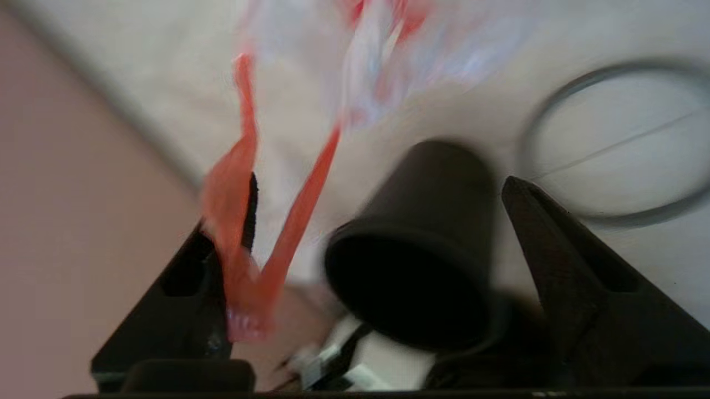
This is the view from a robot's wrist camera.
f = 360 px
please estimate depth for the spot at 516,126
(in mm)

551

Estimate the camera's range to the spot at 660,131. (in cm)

47.3

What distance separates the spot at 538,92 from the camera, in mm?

507

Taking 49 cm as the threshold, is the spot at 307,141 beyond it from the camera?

Yes

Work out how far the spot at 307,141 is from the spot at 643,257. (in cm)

63.6

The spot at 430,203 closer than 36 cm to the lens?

No

